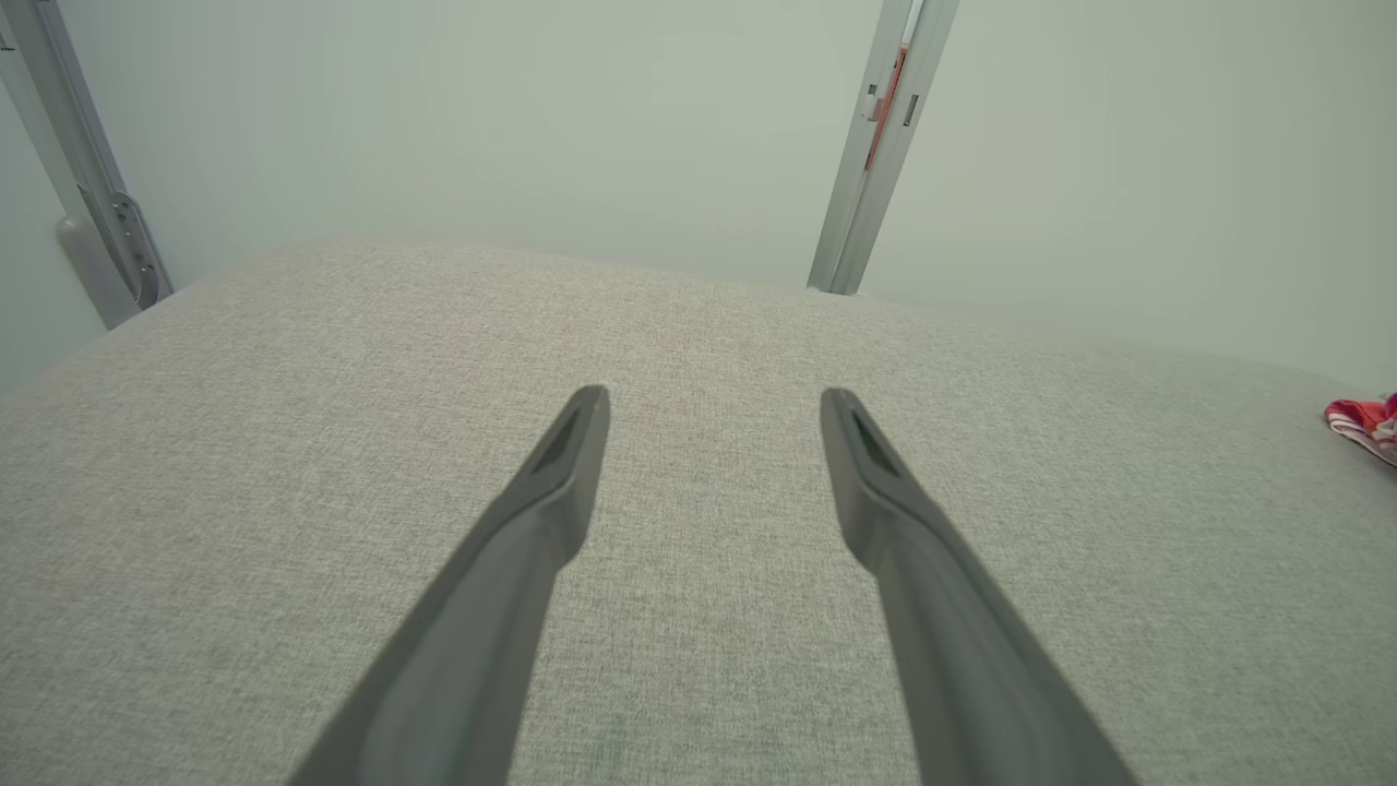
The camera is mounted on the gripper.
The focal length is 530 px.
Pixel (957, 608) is 12.8 cm above the tabletop.
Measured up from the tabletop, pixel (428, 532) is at 0.0 cm.
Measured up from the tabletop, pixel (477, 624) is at 12.2 cm.
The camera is 18.5 cm above the tabletop.
